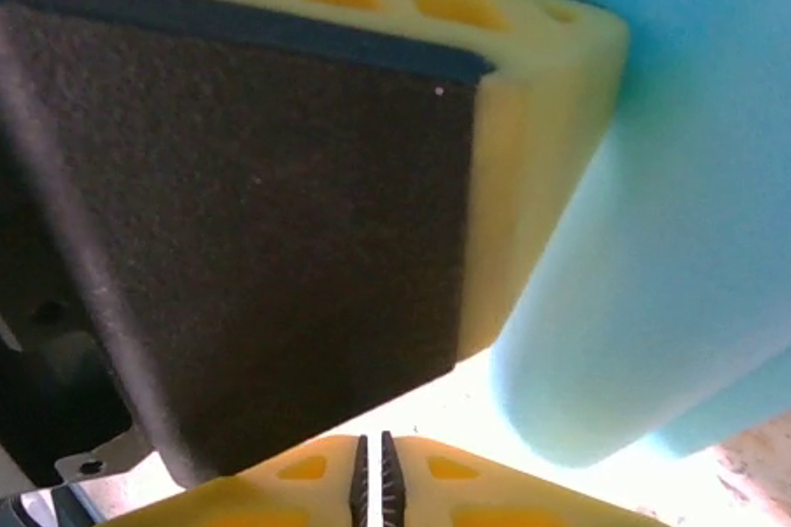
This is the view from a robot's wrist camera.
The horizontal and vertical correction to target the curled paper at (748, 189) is 1.7 in right and 1.6 in up.
